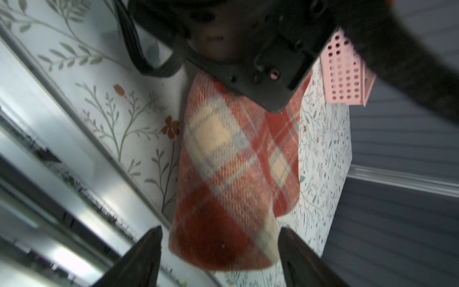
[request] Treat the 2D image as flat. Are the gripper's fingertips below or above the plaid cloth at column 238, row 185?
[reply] below
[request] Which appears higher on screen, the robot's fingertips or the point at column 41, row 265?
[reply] the robot's fingertips
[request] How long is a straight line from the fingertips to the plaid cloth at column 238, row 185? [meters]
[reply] 0.029
